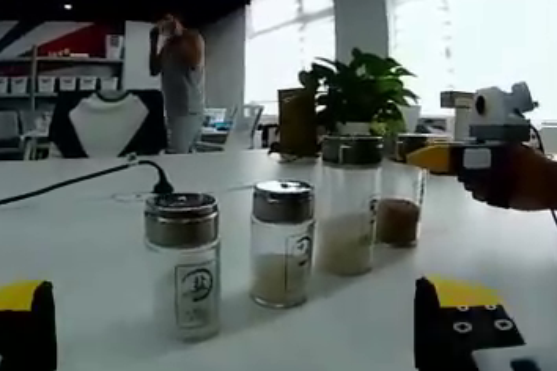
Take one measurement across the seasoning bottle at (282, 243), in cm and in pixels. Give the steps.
Actual span ≈ 4.2 cm
Edge pixels: (251, 243), (311, 244)
Span in the image = √((311 − 251)² + (244 − 243)²) = 60 px
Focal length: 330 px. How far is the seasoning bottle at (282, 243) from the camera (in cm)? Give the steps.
Distance from the camera = focal length × actual span ÷ span in the image = 330 × 4.2 ÷ 60 = 23.1 cm
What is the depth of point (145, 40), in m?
5.10
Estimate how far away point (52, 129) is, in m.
1.14
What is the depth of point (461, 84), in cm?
203.3
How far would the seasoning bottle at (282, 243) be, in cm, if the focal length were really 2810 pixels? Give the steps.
Distance from the camera = focal length × actual span ÷ span in the image = 2810 × 4.2 ÷ 60 = 196.7 cm
